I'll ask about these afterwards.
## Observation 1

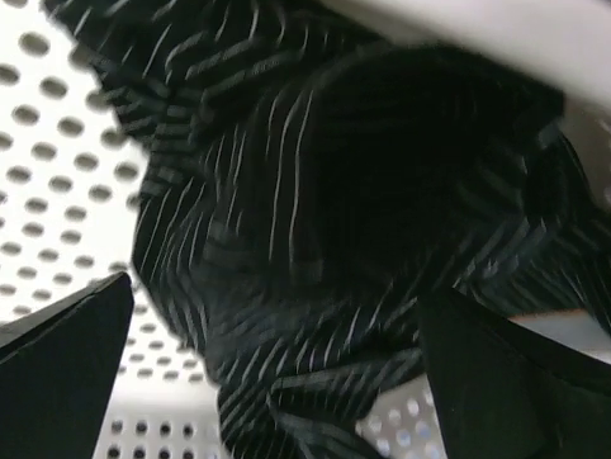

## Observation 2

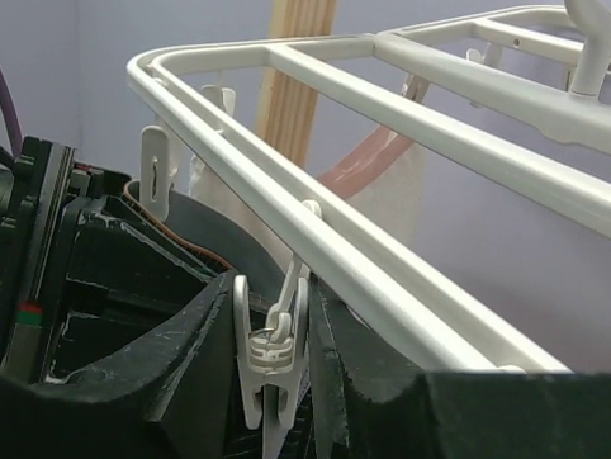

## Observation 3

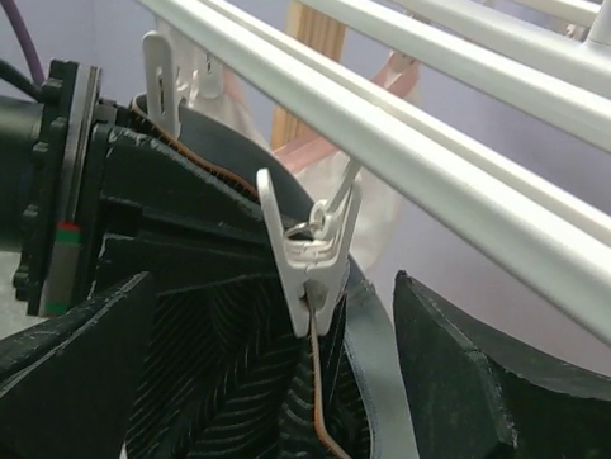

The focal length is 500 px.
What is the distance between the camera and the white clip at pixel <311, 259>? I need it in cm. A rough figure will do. It's 16 centimetres away.
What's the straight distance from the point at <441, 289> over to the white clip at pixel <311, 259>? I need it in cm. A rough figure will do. Roughly 46 centimetres.
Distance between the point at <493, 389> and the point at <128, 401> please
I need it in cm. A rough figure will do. 9 centimetres
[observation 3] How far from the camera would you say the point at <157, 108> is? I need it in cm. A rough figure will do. The depth is 20 centimetres.
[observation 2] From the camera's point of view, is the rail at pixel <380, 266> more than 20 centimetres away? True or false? false
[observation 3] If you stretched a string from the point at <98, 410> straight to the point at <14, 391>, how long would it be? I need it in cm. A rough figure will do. About 3 centimetres apart.
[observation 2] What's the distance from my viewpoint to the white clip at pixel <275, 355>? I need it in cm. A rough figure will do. 15 centimetres or so.
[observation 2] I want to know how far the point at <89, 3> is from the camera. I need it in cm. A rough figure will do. Approximately 80 centimetres.
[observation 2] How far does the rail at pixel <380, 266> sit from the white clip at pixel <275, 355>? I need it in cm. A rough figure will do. Just about 4 centimetres.
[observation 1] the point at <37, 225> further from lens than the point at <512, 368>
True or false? true
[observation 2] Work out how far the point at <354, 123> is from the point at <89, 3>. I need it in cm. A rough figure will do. It comes to 54 centimetres.
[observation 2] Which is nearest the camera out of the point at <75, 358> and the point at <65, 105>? The point at <75, 358> is closest.
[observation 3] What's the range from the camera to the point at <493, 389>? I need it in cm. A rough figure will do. 7 centimetres or so.
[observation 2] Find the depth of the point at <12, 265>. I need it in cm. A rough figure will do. Close to 15 centimetres.
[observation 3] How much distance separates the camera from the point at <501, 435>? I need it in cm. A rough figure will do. 7 centimetres or so.
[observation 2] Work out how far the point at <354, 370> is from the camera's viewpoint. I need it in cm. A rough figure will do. I'd estimate 8 centimetres.
